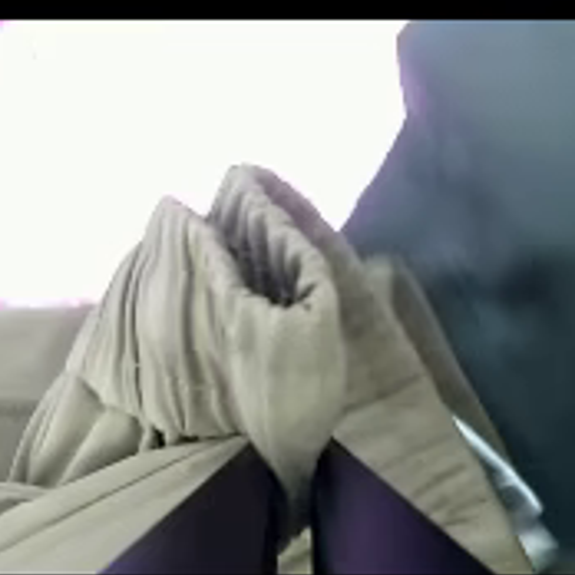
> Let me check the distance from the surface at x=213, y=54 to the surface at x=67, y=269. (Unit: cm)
10.1 cm
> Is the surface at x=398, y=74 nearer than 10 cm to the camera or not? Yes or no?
no
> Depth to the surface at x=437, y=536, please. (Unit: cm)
11.0 cm
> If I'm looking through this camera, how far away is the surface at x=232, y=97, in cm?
28.8 cm
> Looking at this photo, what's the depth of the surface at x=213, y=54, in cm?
28.8 cm
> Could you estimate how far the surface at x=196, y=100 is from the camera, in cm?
29.1 cm
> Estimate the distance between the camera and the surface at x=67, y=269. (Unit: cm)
30.3 cm
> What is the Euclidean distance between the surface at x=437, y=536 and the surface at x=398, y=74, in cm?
20.2 cm
